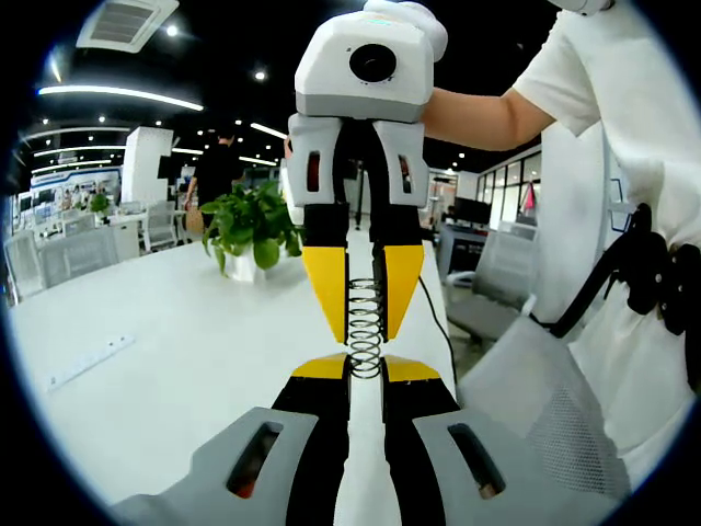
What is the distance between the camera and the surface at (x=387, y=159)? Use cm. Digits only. 12.2
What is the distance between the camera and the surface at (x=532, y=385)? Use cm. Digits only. 19.5
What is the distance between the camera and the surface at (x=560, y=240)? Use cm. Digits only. 169.8
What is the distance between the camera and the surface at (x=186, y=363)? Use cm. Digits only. 27.8
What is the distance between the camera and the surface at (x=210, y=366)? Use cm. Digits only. 29.1
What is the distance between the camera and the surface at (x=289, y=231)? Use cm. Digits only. 66.7
